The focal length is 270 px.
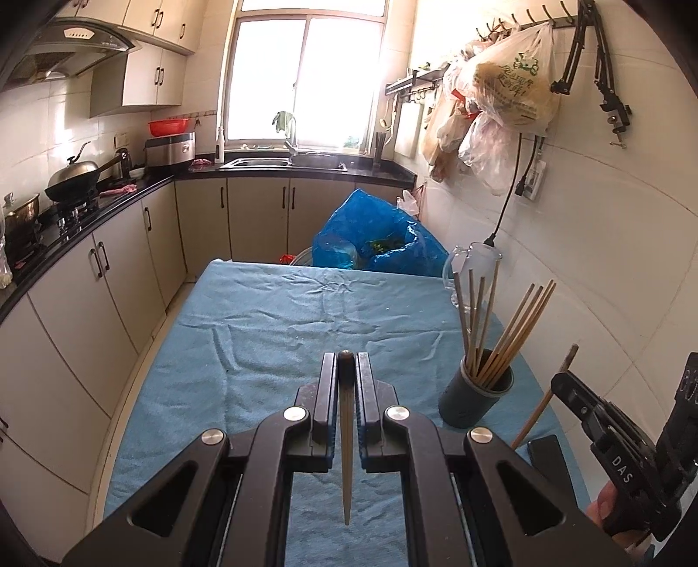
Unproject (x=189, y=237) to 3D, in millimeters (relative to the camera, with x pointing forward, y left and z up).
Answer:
(1498, 1018, 351)

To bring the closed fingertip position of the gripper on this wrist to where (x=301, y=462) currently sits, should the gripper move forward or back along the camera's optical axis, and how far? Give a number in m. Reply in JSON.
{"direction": "back", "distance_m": 0.063}

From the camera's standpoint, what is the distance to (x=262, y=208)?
1.453m

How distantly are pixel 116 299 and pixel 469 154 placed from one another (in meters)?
1.455

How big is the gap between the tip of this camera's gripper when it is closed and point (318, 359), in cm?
30.6

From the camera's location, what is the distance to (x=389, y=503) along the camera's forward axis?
0.243 metres

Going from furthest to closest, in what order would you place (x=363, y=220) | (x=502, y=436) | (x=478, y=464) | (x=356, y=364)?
(x=363, y=220)
(x=502, y=436)
(x=356, y=364)
(x=478, y=464)

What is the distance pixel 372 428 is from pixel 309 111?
7.032 feet

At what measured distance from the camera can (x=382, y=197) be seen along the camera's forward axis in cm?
148.5

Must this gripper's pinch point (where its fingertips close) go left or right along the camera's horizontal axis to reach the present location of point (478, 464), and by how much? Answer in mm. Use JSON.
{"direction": "right", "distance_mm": 36}

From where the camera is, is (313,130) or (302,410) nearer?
(302,410)

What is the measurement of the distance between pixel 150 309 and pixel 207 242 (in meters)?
0.577

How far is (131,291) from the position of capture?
0.987m

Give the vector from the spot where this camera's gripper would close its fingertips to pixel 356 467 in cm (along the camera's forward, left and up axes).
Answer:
(15.0, -1.2, -18.3)

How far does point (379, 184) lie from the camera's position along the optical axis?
1.442 m

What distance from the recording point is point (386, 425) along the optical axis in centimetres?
7.7

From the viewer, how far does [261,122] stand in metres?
1.689

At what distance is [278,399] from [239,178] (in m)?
1.360

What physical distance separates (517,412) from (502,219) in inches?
23.17

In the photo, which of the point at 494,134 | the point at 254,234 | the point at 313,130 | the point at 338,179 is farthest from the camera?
the point at 313,130

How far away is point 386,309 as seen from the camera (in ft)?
1.828

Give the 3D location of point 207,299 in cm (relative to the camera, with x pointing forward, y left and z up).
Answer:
(49.6, 28.5, -1.5)

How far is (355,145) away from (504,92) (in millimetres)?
1610

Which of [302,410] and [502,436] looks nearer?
[302,410]

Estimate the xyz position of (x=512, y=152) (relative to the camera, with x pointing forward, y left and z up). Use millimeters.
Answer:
(591, -484, 405)

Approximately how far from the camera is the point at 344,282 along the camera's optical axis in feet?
2.032

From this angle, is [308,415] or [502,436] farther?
[502,436]
